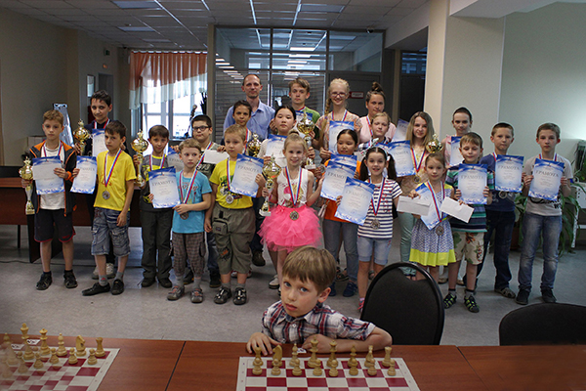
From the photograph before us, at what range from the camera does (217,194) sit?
3535 millimetres

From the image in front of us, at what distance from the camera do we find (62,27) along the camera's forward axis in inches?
378

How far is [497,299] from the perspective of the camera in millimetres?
3807

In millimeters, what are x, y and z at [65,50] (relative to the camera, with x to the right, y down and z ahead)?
(-4950, -3161, 9828)

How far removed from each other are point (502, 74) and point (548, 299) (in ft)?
12.1

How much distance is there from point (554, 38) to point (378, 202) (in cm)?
472

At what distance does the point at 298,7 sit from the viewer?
24.3 feet

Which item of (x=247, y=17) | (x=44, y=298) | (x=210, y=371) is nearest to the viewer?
(x=210, y=371)

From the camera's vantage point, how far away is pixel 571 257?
519 cm

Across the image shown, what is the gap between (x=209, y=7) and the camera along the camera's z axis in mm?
7531

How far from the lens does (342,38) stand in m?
9.23

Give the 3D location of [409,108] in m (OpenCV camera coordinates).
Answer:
(2.45, -1.82, 9.47)

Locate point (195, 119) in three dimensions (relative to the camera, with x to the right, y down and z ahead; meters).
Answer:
(-0.84, -0.66, 3.91)

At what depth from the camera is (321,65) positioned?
9.38 meters

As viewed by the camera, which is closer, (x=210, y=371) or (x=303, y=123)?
(x=210, y=371)

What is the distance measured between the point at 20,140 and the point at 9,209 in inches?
182

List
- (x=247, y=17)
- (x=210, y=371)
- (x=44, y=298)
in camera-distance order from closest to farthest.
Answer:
(x=210, y=371) < (x=44, y=298) < (x=247, y=17)

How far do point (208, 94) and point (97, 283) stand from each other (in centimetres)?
625

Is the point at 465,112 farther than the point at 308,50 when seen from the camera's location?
No

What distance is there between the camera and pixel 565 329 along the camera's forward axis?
148 cm

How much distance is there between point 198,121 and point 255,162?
2.91 feet

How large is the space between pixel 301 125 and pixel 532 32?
447 cm

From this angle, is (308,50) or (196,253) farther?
(308,50)
